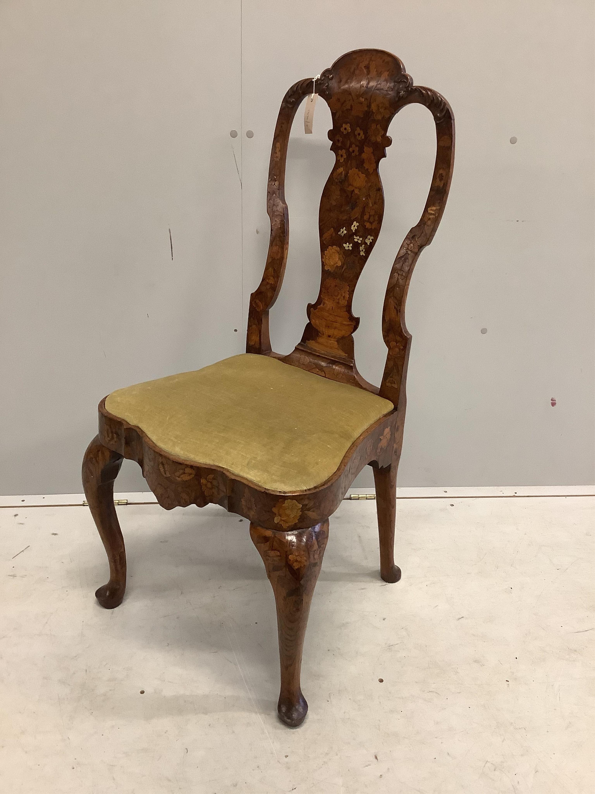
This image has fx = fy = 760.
Is the cabriole front leg near column 291, row 602 less than 0.56 m away from where the picture was taken?
Nope

I want to know how far the spot at pixel column 32, row 341 is from the camera. (in meters)
1.81 m

At what distance from the camera does the marquetry inlaid chair near column 301, row 393 appear, in meters?
1.39 m

How far is the upholstered seat near column 253, row 420 from where the picture was taken, in meters?
1.27 m

Checking: how far is the string on tag from my camera right now, in meters?
1.48 m

Estimate depth: the spot at pixel column 409, row 640. (in meters)
1.49 m

The spot at pixel column 520, row 520 is how far from the camera, in meters?
1.91 m

